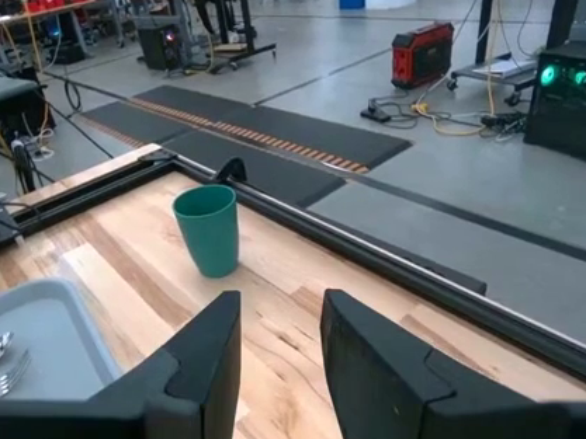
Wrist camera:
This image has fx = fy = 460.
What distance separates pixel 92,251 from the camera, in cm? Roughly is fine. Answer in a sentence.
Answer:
From where the picture was taken, pixel 92,251 is about 69 cm away.
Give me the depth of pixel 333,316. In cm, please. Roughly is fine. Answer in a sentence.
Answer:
Along the camera's viewing axis, pixel 333,316 is 9 cm out.
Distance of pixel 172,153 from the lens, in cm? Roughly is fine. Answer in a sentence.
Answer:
Pixel 172,153 has a depth from the camera of 97 cm.
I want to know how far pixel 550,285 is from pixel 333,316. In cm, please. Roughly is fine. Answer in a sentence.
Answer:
The direct distance between pixel 550,285 and pixel 333,316 works out to 217 cm.
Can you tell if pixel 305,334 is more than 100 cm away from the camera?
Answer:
No
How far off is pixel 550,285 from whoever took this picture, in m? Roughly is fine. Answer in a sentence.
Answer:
Looking through the camera, pixel 550,285 is about 1.99 m away.
